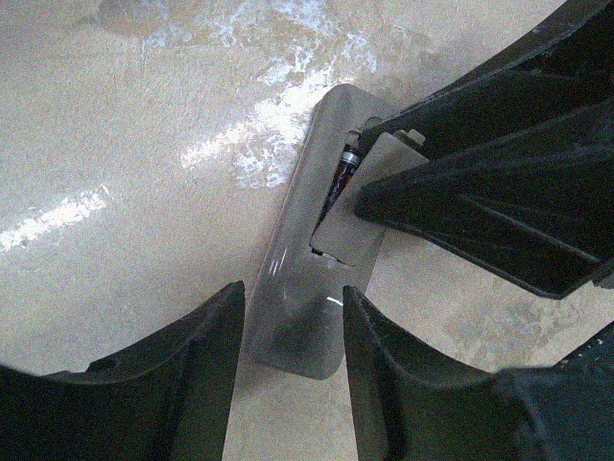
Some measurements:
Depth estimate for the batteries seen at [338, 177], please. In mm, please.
162 millimetres

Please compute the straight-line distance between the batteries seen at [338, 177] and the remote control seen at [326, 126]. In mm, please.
23 millimetres

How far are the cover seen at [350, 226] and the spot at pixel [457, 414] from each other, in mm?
121 millimetres

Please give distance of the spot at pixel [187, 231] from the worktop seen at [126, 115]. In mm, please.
56 millimetres

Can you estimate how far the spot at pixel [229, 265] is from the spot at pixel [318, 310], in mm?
46 millimetres

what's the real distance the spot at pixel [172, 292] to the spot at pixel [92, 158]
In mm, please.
66 millimetres

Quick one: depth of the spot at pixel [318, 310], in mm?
164 millimetres

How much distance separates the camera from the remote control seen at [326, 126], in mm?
162 millimetres

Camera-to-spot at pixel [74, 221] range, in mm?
157 millimetres

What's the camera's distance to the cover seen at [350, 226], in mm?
161 millimetres

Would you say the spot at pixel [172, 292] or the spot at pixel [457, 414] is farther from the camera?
The spot at pixel [172, 292]

